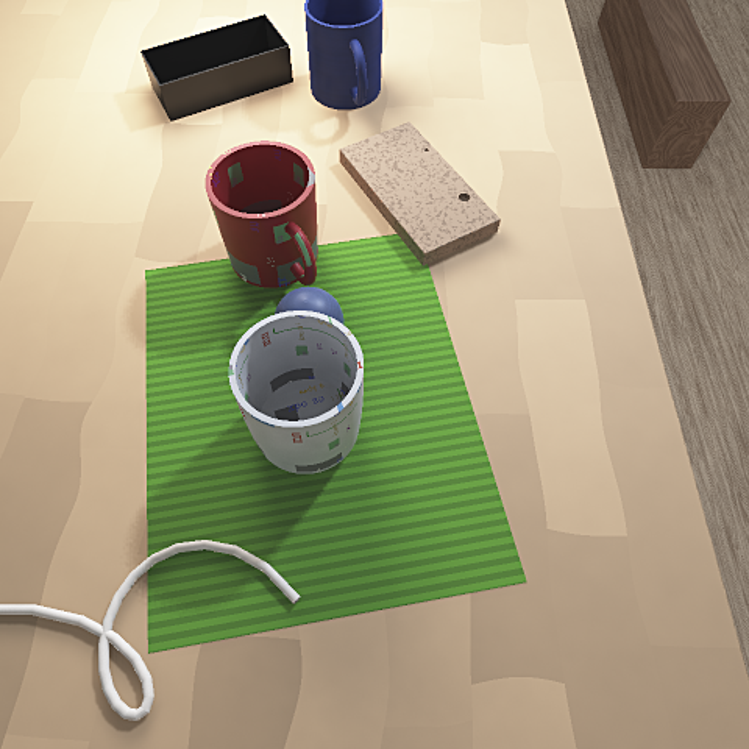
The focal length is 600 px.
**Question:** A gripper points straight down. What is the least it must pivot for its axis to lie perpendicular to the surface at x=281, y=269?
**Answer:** about 88 degrees

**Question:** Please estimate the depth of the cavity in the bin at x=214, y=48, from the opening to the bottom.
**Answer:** about 0.04 m

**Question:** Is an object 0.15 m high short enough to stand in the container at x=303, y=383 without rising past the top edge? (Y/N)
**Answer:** N

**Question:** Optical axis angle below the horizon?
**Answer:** about 60 degrees

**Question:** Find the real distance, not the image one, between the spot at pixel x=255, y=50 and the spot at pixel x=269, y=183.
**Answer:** about 0.28 m

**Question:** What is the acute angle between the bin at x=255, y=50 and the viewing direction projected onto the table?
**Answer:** about 60 degrees

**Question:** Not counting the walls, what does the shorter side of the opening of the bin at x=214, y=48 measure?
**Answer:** about 0.07 m

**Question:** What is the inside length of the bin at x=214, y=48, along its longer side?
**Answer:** about 0.14 m

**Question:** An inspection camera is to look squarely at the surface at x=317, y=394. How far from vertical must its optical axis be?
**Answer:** about 0 degrees

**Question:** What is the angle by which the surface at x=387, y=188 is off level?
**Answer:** about 0 degrees

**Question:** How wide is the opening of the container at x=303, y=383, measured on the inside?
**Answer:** about 0.08 m

